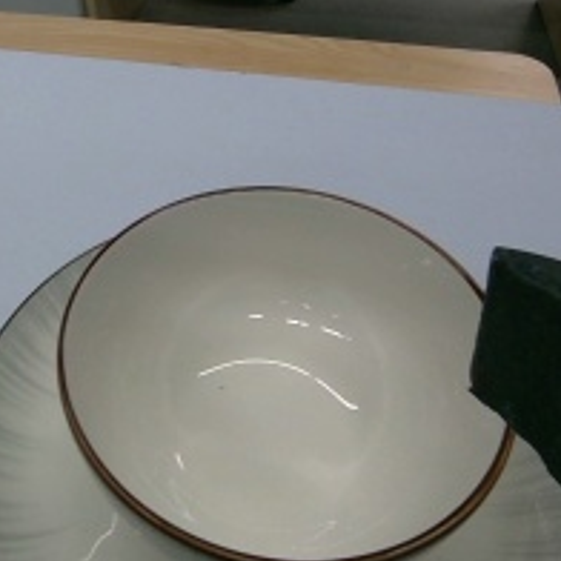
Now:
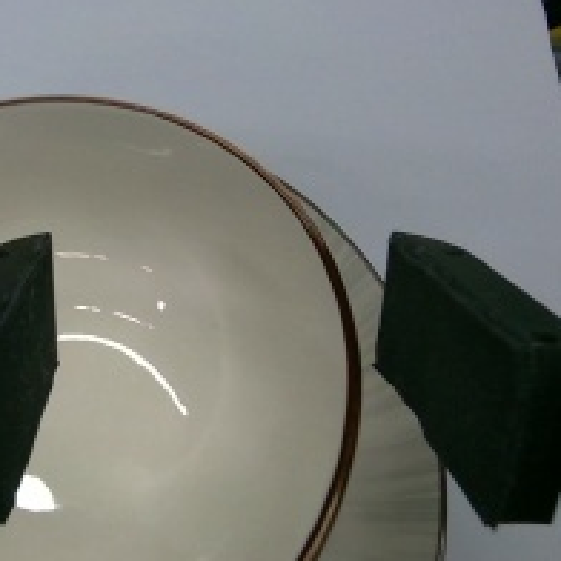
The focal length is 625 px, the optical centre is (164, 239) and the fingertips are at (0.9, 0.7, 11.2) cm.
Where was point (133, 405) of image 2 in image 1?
[314, 415]
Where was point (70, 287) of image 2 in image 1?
[271, 326]
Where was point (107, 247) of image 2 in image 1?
[308, 301]
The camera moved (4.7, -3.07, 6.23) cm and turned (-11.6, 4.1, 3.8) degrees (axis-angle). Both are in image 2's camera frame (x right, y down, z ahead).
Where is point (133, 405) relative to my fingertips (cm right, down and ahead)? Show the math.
Match in image 1: (314, 415)
Lens distortion: small
Without the rotation = (314, 415) rotated by (11.6, -4.1, -3.8) degrees = (270, 274)
Shift in x = 270 - 133 = 137 px
Pixels from centre = 270 - 164 = 106 px
Depth = (focal length · move right - pixels from centre · move ahead) / shift = (625 · 4.7 - 106 · 6.23) / 137 = (2937.5 - 660.38) / 137 = 2277.12 / 137 = 16.6 cm
Right of the camera = (x - centre x) · depth / focal length = (133 - 164) · 16.6 / 625 = -0.8 cm
Down from the camera = (y - centre y) · depth / focal length = (405 - 239) · 16.6 / 625 = 4.4 cm
Offset = (right, down, depth) - fingertips = (-0.8, 4.4, 16.6) - (0.9, 0.7, 11.2) = (-1.7, 3.7, 5.4) cm
Would the fingertips close on that exact spot? no
